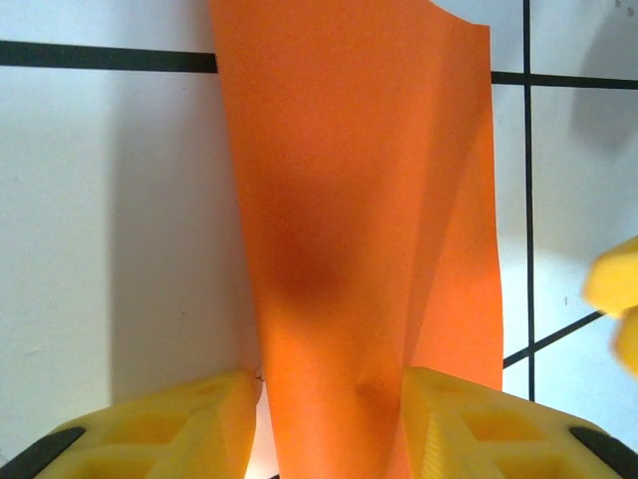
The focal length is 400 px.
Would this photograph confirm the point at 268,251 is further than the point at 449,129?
No

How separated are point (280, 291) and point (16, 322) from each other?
0.049 m

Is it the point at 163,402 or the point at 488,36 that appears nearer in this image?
the point at 163,402

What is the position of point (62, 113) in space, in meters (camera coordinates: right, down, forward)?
(-0.045, -0.023, 0.069)

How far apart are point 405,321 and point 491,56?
0.290 ft

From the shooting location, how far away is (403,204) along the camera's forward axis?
0.340 ft

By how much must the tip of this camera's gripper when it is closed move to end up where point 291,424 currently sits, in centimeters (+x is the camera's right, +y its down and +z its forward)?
(-0.8, 1.0, 0.0)

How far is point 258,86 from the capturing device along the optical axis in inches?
3.15

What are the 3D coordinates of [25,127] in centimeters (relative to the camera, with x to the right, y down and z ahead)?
(-5.0, -2.0, 6.7)

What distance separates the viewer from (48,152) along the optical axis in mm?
69

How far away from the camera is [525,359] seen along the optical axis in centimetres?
15.1

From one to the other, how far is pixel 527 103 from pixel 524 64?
13mm

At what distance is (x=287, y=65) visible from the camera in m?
0.081

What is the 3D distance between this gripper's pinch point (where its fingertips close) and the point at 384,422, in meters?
0.023

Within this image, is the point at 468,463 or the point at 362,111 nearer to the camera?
the point at 468,463

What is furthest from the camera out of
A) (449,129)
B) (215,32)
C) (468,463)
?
(449,129)

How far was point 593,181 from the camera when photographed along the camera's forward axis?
0.164 meters

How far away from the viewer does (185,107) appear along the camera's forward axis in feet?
0.261

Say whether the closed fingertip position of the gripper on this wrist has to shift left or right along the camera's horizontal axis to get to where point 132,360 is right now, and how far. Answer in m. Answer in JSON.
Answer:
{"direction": "left", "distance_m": 0.039}

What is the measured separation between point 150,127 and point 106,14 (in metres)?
0.021

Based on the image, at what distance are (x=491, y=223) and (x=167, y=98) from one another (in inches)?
4.03

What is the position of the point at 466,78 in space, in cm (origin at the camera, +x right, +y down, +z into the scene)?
(4.4, -4.8, 11.5)

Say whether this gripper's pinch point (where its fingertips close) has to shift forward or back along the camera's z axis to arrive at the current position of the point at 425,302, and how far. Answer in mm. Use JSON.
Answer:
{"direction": "forward", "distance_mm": 19}

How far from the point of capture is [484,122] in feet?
0.400

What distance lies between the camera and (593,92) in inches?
6.21

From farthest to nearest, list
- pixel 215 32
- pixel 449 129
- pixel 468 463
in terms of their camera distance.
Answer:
1. pixel 449 129
2. pixel 215 32
3. pixel 468 463
